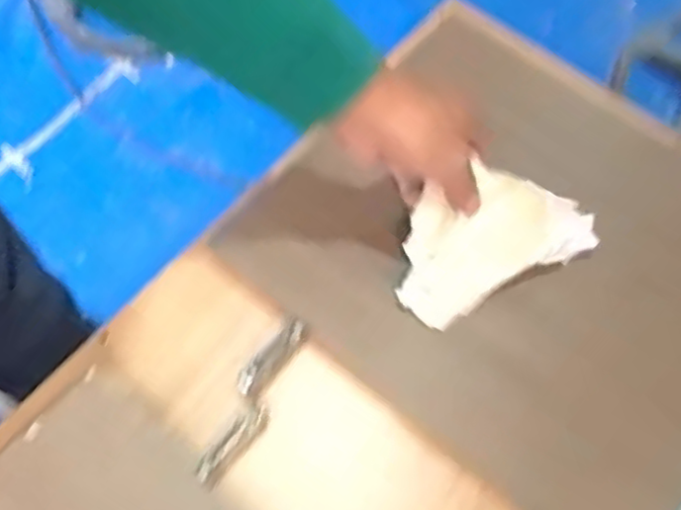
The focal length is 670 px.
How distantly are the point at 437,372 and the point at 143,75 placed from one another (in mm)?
1185

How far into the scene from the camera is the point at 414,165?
1.608 ft

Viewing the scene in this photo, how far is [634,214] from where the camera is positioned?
62.9cm

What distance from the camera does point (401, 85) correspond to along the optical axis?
455 mm

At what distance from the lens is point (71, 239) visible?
1.319m

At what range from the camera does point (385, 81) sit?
1.477 ft

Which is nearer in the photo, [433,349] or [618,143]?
[433,349]

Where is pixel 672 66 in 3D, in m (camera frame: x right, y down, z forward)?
(0.800, -0.454, 1.623)

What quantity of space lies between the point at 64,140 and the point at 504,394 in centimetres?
116.0

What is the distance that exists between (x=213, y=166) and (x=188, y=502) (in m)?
0.972

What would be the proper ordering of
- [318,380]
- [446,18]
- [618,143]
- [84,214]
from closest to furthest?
[318,380] → [618,143] → [446,18] → [84,214]

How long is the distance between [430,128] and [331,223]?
15.7 cm

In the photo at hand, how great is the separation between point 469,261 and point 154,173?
0.983 metres

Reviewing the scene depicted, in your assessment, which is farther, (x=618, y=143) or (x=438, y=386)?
(x=618, y=143)

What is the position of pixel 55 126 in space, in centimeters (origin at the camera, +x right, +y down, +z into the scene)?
(-59.6, -27.1, 141.1)

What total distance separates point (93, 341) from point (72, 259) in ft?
2.627

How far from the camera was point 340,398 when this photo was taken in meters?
0.594

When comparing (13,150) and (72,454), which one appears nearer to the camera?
(72,454)

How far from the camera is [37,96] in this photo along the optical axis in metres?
1.501

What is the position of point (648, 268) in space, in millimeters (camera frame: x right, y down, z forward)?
(273, 12, 596)

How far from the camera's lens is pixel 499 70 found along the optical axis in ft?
2.332

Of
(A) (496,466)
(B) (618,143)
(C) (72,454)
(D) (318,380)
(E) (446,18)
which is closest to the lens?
(C) (72,454)

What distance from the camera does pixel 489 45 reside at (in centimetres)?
72.1
